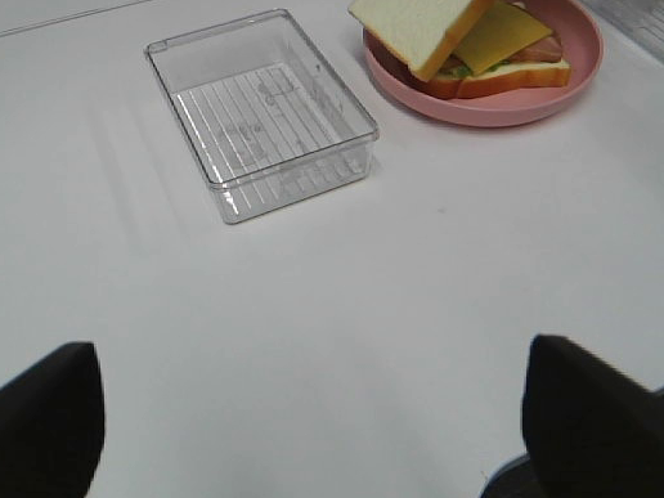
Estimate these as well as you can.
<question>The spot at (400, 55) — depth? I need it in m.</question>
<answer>about 0.53 m</answer>
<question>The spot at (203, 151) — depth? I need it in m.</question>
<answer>about 0.52 m</answer>
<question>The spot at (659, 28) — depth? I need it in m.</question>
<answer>about 0.58 m</answer>
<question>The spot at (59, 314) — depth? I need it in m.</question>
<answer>about 0.43 m</answer>
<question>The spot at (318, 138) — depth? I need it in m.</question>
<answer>about 0.53 m</answer>
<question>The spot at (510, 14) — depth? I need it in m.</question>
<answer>about 0.58 m</answer>
